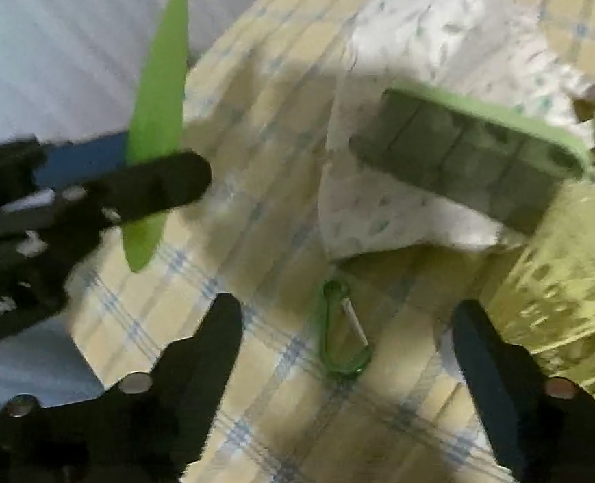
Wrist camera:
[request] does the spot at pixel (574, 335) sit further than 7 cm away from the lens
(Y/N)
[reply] Y
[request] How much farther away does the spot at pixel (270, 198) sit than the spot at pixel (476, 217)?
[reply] 6.0 cm
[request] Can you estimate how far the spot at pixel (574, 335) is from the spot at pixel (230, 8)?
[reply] 41.8 cm
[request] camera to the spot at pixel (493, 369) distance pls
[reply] 8.6 cm
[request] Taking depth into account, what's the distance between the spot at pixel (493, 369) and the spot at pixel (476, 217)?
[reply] 9.1 cm
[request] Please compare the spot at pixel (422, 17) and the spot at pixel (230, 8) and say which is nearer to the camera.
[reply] the spot at pixel (422, 17)
